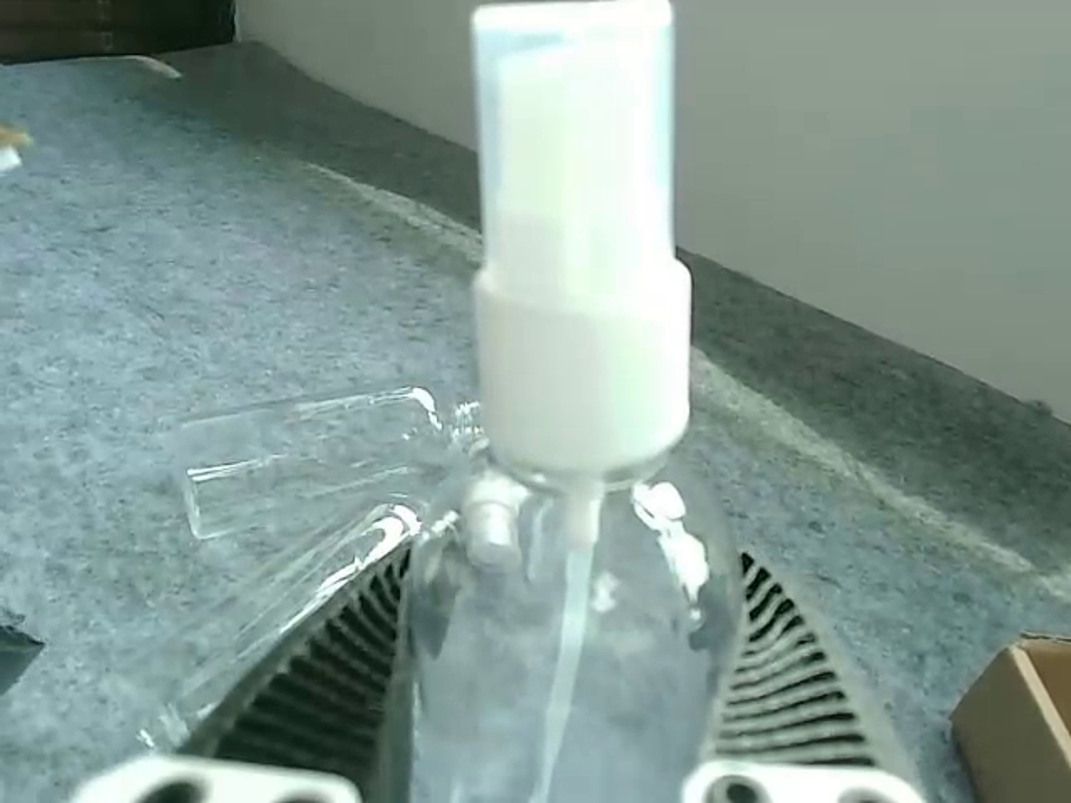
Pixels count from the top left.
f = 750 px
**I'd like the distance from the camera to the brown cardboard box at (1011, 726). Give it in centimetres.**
21.5

